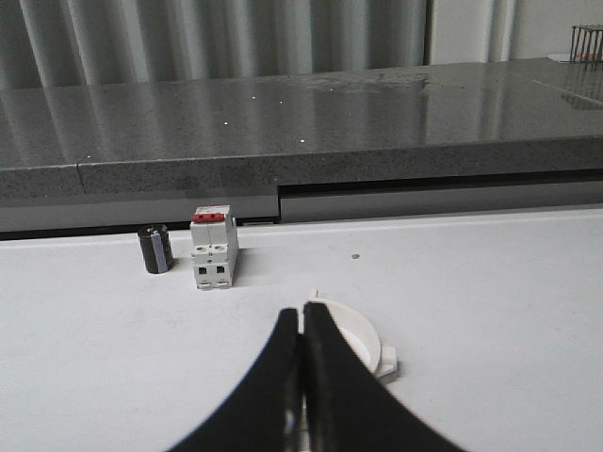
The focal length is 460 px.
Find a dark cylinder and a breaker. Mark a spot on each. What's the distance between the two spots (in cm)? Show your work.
Dark cylinder: at (154, 235), depth ≈ 47.3 cm
Breaker: at (212, 225), depth ≈ 44.9 cm
Difference across the image ≈ 6.5 cm
Depth difference = 47.3 - 44.9 = 2.4 cm
Distance = sqrt(difference across the image^2 + depth difference^2) = sqrt(6.5^2 + 2.4^2) = 6.9 cm
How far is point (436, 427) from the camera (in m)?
0.30
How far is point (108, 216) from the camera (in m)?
0.58
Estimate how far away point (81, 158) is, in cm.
55.9
